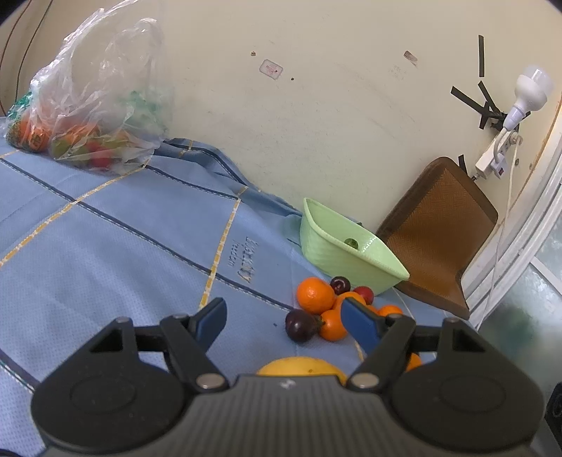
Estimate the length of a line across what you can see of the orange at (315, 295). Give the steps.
Actual size ≈ 3.9 cm
Edges: (298, 286), (332, 305)
Apparent size = √((332 - 298)² + (305 - 286)²) = 39 px
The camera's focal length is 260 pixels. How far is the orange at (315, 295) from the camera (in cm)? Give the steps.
Depth = focal length · actual size / apparent size = 260 · 3.9 / 39 = 26.0 cm
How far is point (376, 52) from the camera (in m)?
0.356
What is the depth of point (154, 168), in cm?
33.8
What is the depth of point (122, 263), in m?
0.178
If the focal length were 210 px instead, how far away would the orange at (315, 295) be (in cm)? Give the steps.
Depth = focal length · actual size / apparent size = 210 · 3.9 / 39 = 21.0 cm
